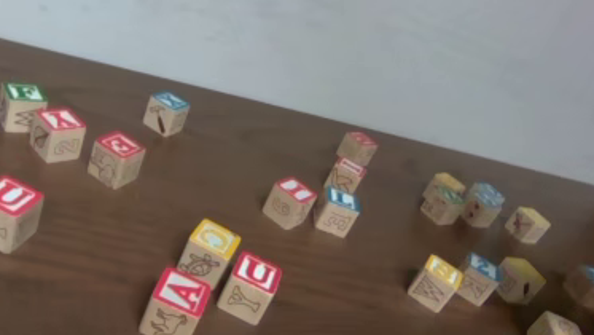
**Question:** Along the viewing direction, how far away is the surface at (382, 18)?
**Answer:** I'd estimate 26.5 inches.

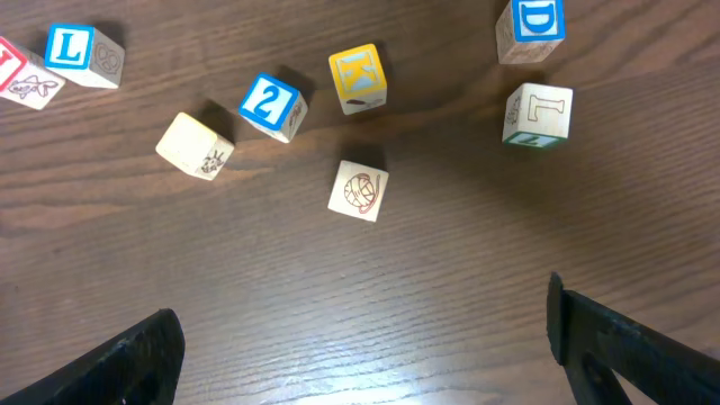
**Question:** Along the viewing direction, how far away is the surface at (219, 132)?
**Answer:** I'd estimate 10.1 inches.

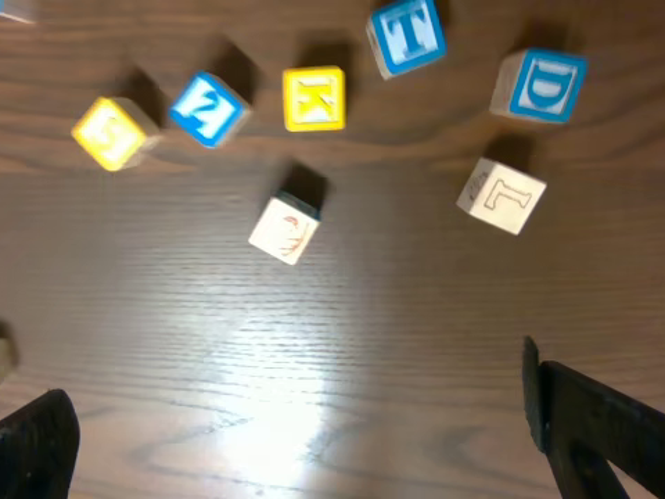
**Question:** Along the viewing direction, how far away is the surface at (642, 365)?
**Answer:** I'd estimate 12.4 inches.

